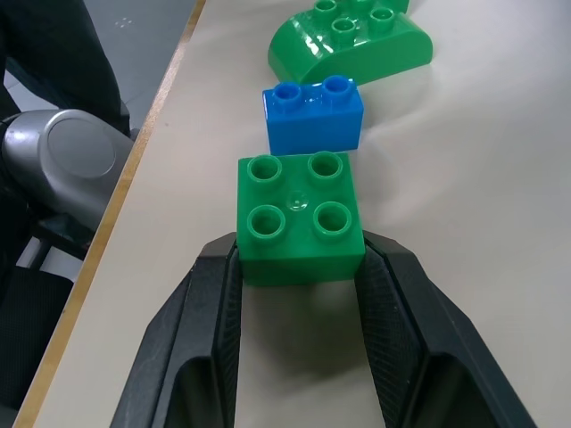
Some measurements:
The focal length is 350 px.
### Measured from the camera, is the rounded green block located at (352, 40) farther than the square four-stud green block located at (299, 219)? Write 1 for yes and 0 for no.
1

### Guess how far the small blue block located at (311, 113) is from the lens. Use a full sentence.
In camera coordinates, the small blue block located at (311, 113) has a depth of 0.112 meters.

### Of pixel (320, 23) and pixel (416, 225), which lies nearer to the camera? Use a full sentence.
Looking at pixel (320, 23) and pixel (416, 225), the camera sits closer to pixel (416, 225).

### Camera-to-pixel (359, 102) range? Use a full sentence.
Pixel (359, 102) sits 0.113 meters from the camera.

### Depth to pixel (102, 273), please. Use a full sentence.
The distance between the lens and pixel (102, 273) is 0.108 meters.

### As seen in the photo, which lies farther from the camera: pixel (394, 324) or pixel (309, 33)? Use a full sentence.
Of pixel (394, 324) and pixel (309, 33), the one farther from the camera is pixel (309, 33).

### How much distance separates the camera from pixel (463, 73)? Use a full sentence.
Measured from the camera, pixel (463, 73) is 0.149 meters away.

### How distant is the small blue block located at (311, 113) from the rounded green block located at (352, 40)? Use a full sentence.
As the crow flies, the rounded green block located at (352, 40) to the small blue block located at (311, 113) is 0.040 meters.

